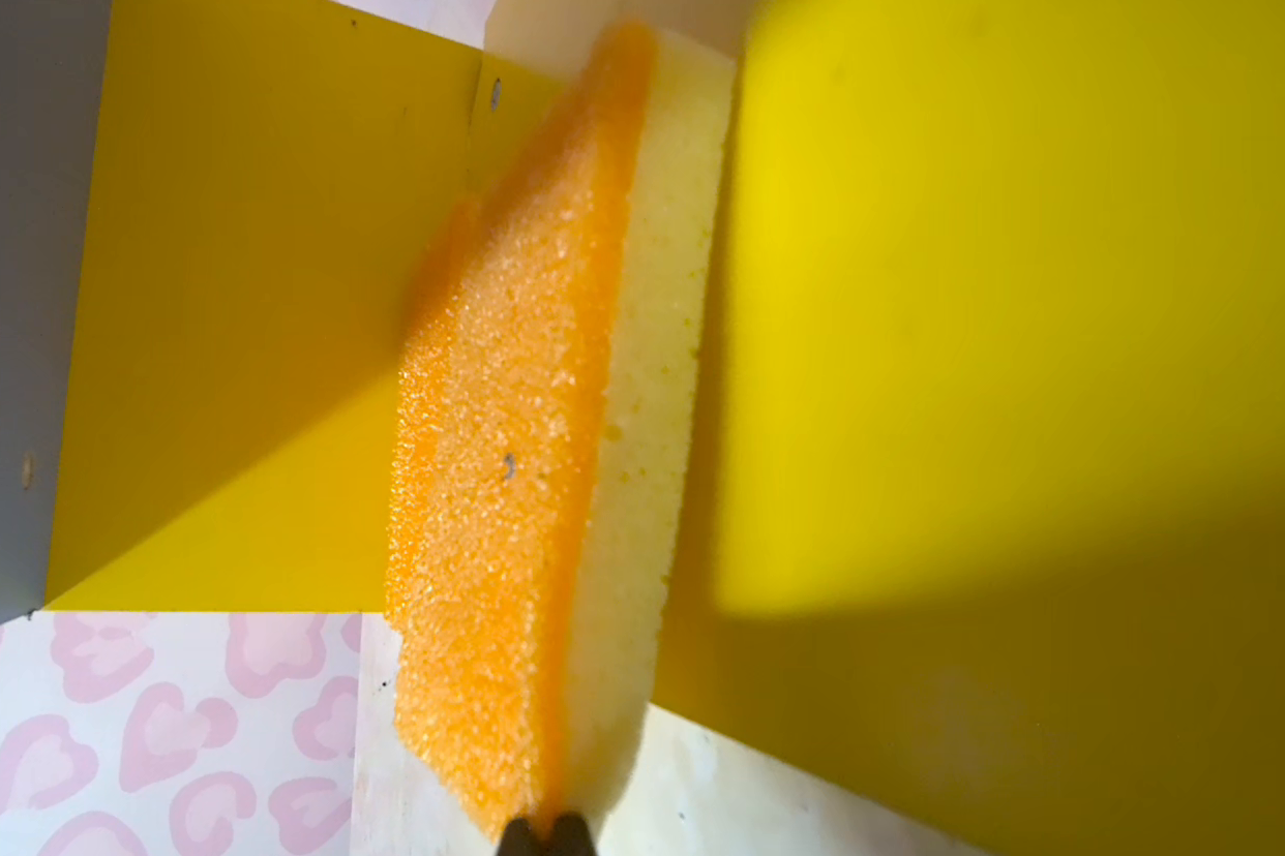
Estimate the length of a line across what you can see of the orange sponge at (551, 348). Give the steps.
Real size ≈ 11.3 cm
Opposite edges: (493, 835), (585, 69)
Apparent size = sqrt((585 - 493)^2 + (835 - 69)^2) = 772 px
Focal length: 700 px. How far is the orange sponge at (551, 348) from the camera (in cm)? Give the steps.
Distance from the camera = focal length * real size / apparent size = 700 * 11.3 / 772 = 10.2 cm
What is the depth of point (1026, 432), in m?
0.07
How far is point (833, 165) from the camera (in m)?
0.09
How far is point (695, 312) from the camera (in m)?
0.10
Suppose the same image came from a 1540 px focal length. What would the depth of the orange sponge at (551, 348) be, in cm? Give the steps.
Distance from the camera = focal length * real size / apparent size = 1540 * 11.3 / 772 = 22.5 cm
